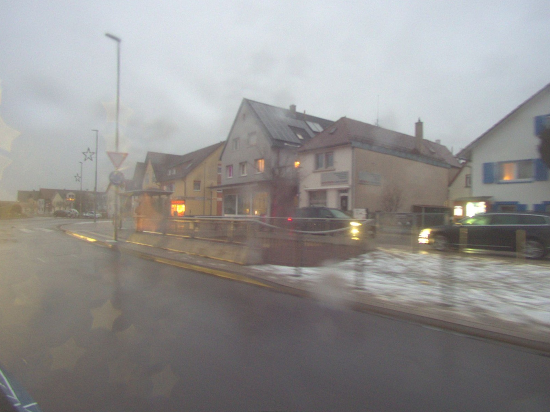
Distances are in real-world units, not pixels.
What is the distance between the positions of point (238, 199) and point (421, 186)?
59.4 feet

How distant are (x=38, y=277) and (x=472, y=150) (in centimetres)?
2157

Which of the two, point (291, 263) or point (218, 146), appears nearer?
point (291, 263)

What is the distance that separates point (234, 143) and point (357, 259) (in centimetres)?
2902

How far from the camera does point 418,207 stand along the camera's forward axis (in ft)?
96.7

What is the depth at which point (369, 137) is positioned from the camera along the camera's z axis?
27.8 meters

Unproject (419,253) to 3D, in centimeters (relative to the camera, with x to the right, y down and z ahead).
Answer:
(455, 145, 1078)

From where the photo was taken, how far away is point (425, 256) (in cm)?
1017

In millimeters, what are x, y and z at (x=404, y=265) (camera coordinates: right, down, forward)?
(3511, 1578, 9339)

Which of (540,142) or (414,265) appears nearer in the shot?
(414,265)

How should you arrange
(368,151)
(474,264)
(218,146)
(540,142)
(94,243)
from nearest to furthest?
(474,264) < (94,243) < (540,142) < (368,151) < (218,146)

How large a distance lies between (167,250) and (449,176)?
32.1m

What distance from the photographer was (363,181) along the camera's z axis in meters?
25.5

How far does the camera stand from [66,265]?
9115 mm

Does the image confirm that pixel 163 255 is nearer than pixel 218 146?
Yes

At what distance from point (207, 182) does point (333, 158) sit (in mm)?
29967

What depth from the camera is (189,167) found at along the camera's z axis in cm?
5290

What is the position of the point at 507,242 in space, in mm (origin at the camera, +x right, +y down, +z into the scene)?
(7443, 1145, 10988)

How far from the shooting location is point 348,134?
2586 centimetres

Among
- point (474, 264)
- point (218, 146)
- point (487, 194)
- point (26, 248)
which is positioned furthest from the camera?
point (218, 146)

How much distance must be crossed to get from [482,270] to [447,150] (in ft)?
113

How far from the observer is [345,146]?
25.6 m

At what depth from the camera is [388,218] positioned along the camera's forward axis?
27.5 meters
